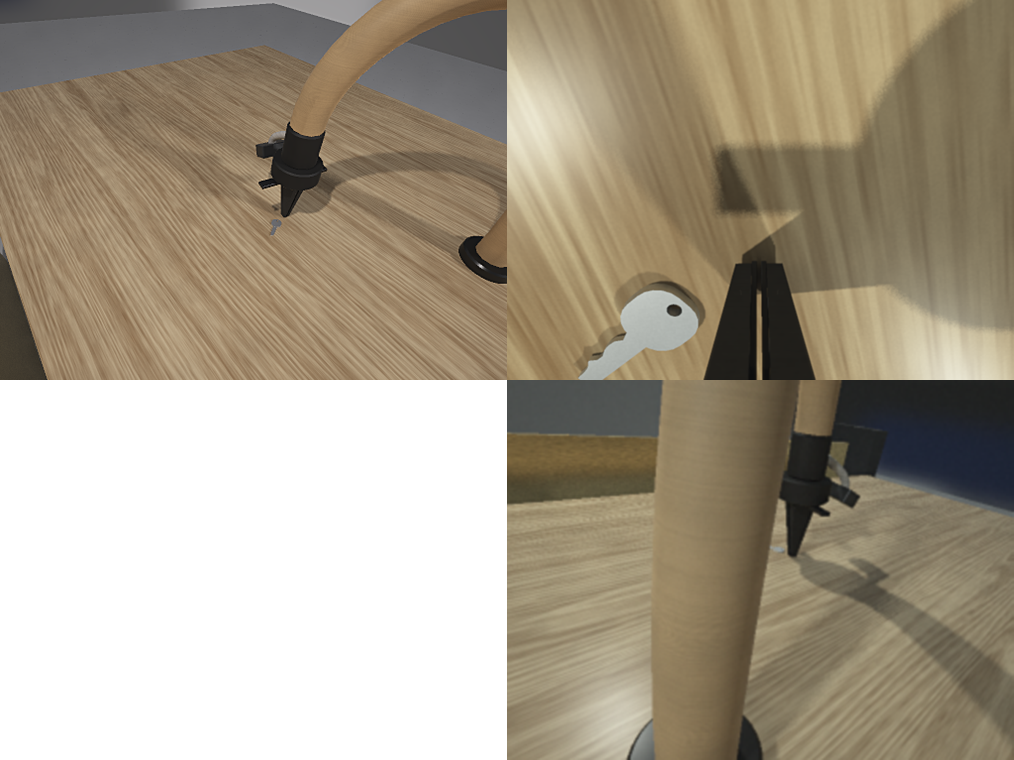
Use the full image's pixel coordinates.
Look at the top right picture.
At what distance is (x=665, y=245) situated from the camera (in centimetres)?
11.1

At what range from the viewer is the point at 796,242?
0.11 m

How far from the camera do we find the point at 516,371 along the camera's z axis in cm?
12.9

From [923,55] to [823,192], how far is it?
35mm

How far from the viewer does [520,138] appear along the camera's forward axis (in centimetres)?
10.0

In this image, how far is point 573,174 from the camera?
103 millimetres

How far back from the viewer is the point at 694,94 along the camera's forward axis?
0.10 meters

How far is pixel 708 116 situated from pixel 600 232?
40mm

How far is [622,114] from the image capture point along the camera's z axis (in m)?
0.10

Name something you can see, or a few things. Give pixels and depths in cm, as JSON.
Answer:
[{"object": "key", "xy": [646, 327], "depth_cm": 11.9}]

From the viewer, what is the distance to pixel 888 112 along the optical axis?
3.81 inches

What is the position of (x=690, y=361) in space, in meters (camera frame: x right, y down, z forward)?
(-0.020, 0.048, 0.127)

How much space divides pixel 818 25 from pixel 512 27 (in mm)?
60

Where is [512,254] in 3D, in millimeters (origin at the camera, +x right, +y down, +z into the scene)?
(-61, 16, 112)
